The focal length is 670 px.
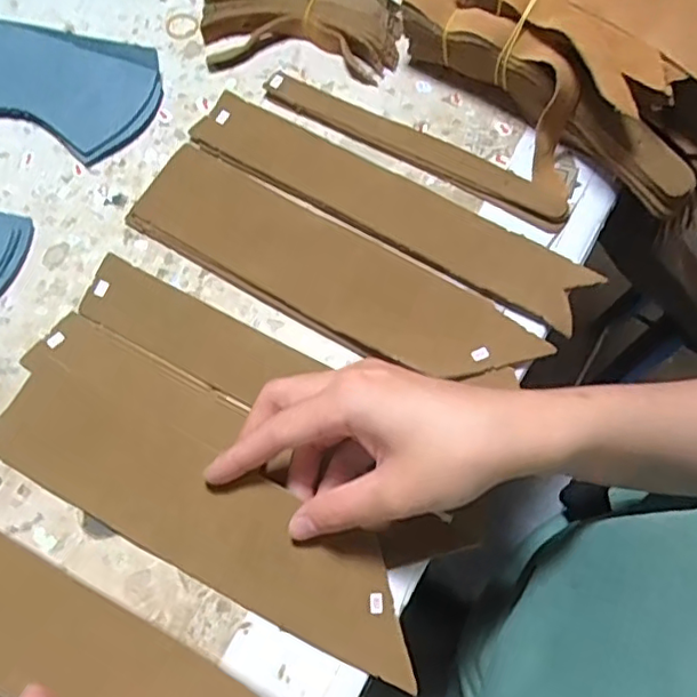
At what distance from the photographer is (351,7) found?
16.47 inches

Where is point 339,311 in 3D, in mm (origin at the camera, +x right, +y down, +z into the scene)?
(-4, -19, 346)

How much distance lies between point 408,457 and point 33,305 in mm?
230

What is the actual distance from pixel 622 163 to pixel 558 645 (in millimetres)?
245

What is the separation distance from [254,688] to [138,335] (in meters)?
0.183

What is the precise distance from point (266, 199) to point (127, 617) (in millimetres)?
226

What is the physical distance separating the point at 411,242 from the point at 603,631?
0.687ft

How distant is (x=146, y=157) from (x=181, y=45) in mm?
90

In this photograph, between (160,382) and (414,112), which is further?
(414,112)

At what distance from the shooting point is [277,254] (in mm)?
359

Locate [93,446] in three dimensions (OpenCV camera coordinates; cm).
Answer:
(-12.5, 4.8, 32.8)

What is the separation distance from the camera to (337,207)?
1.236ft

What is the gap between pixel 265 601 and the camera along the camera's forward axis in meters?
0.302

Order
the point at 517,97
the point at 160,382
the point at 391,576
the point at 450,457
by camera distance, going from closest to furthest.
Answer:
1. the point at 450,457
2. the point at 391,576
3. the point at 160,382
4. the point at 517,97

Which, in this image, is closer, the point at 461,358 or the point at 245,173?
the point at 461,358

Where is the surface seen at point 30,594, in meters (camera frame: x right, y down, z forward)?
(-0.145, 0.112, 0.305)

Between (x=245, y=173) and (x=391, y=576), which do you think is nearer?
(x=391, y=576)

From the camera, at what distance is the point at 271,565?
30.2cm

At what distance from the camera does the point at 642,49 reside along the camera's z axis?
1.069ft

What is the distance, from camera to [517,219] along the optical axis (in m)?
0.379

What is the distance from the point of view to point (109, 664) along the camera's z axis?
11.54 inches

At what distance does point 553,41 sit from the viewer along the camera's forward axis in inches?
13.43

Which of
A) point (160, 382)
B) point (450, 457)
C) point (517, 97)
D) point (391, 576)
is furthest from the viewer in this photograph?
point (517, 97)
